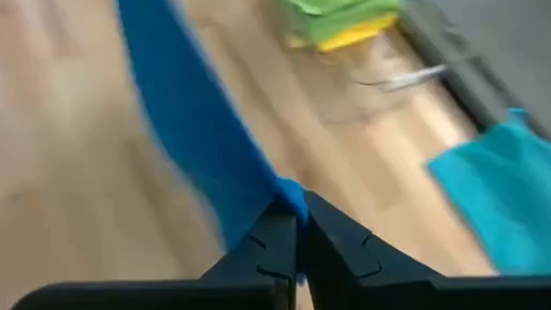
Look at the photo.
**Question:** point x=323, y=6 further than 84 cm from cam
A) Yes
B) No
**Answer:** B

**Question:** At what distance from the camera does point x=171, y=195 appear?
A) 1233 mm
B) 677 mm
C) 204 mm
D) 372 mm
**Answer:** D

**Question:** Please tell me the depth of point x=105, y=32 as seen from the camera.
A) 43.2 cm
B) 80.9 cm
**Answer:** A

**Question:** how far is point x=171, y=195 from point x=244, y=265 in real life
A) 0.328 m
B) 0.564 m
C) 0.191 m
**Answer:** A

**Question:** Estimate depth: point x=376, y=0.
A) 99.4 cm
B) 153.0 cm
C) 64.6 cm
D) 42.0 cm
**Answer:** D

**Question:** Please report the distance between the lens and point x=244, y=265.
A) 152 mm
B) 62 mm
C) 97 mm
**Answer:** B

